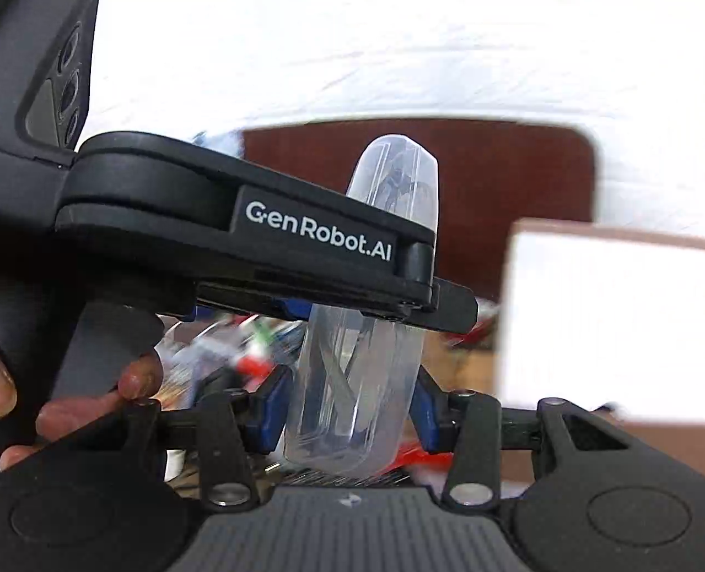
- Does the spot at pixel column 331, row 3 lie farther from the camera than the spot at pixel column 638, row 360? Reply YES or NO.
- YES
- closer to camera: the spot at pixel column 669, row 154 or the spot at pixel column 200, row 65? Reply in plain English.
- The nearer to the camera, of the spot at pixel column 669, row 154 and the spot at pixel column 200, row 65, is the spot at pixel column 669, row 154.
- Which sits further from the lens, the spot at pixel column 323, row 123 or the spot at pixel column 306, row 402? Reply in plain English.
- Of the spot at pixel column 306, row 402 and the spot at pixel column 323, row 123, the camera is farther from the spot at pixel column 323, row 123.
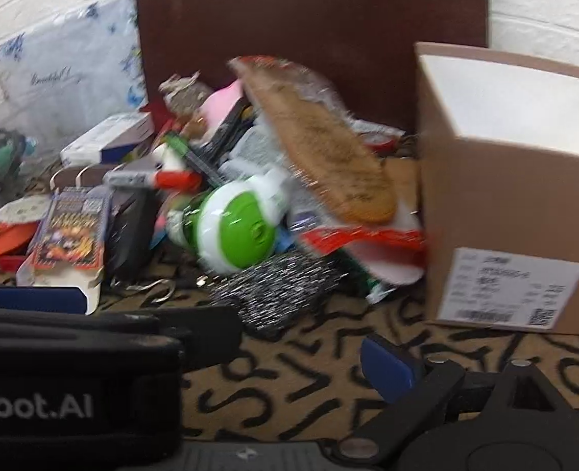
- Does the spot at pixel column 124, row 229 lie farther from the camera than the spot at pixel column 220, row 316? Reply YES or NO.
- YES
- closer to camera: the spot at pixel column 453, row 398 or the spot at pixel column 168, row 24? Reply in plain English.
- The nearer to the camera, of the spot at pixel column 453, row 398 and the spot at pixel column 168, row 24, is the spot at pixel column 453, row 398.
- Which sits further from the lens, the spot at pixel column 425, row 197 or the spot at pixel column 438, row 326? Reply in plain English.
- Of the spot at pixel column 438, row 326 and the spot at pixel column 425, row 197, the camera is farther from the spot at pixel column 425, row 197.
